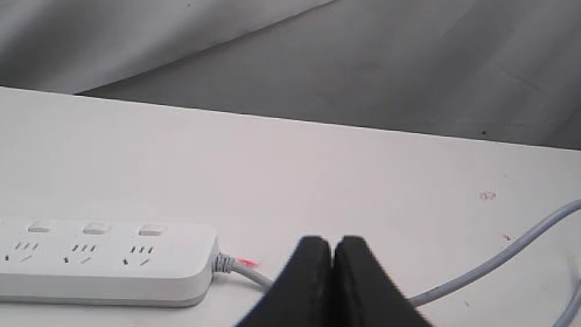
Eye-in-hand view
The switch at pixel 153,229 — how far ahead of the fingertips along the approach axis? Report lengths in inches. 11.5 in
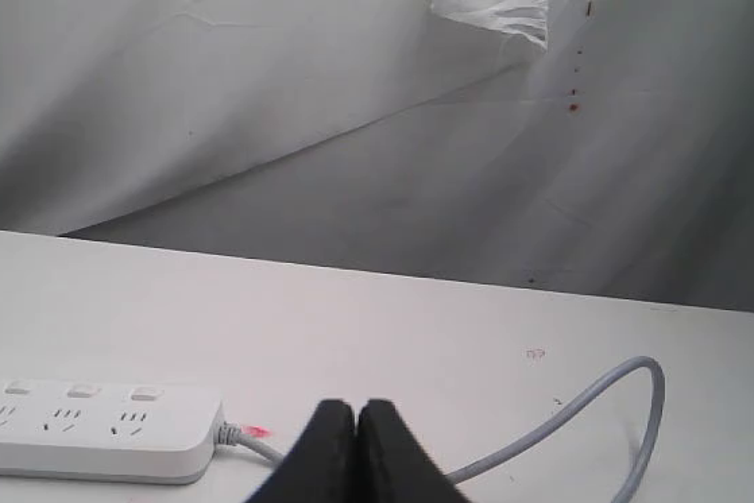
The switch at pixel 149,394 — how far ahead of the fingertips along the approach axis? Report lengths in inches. 11.4 in
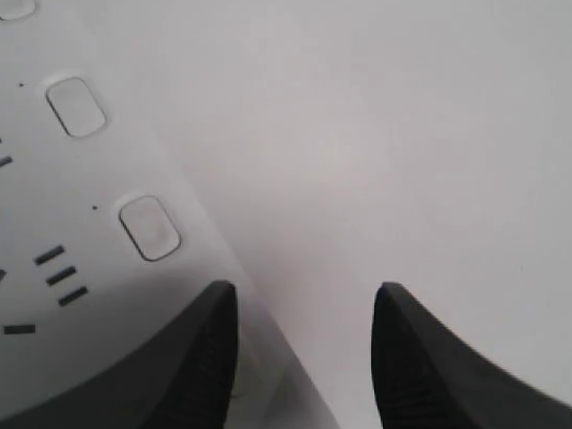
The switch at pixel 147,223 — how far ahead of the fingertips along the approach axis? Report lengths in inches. 1.3 in
